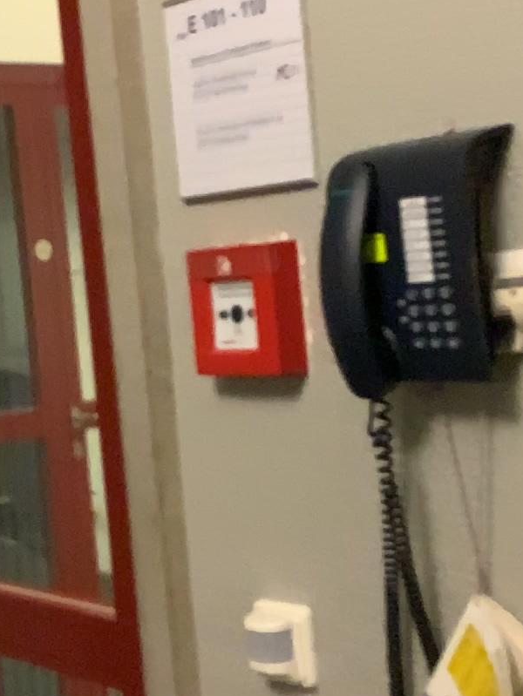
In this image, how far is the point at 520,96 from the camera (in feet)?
3.80

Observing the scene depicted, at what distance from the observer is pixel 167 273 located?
1517mm

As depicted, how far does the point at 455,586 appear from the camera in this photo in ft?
4.13

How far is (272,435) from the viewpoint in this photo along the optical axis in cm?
145

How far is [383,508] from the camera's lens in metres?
1.32

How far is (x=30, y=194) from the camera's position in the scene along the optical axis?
3.81 meters

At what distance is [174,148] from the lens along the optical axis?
149 cm

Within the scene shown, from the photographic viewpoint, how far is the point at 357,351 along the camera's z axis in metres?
1.24

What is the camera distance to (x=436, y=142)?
1175 mm
